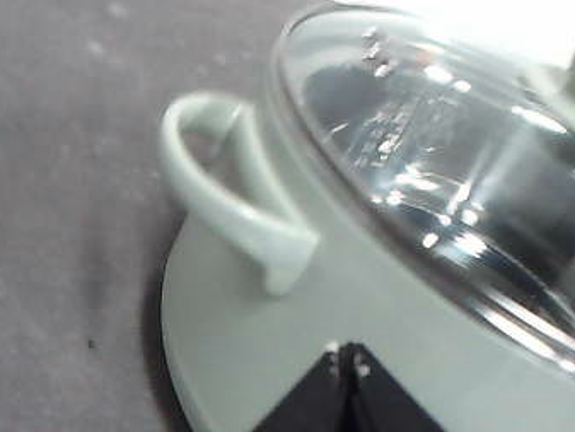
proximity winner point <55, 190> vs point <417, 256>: Point <417, 256>
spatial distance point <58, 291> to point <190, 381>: 0.09 m
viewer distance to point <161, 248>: 0.39 m
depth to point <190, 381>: 0.28 m
